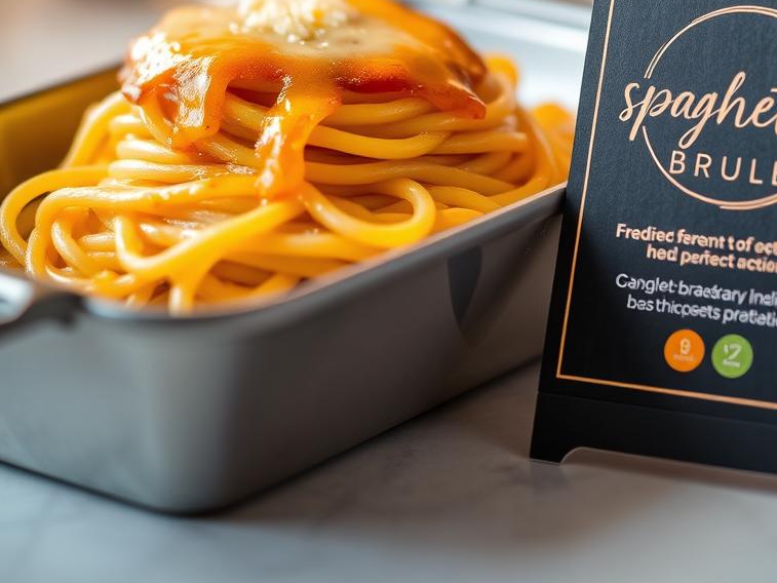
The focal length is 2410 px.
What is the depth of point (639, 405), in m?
0.520
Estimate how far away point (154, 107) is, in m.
0.551
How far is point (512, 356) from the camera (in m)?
0.562
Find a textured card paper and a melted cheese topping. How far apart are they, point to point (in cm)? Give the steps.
Textured card paper: at (754, 212), depth ~ 51.7 cm
Melted cheese topping: at (295, 67), depth ~ 54.7 cm
Offset across the image ~ 10.6 cm
Depth offset = 54.7 - 51.7 = 3.0 cm
Straight-line distance = sqrt(offset across the image**2 + depth offset**2) = sqrt(10.6**2 + 3.0**2) = 11.0 cm
